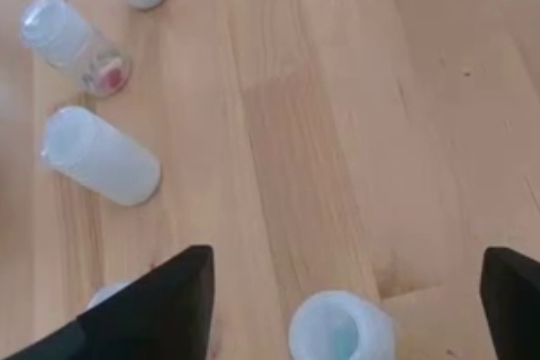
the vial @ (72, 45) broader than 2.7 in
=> No
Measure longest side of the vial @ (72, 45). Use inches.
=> 2.6
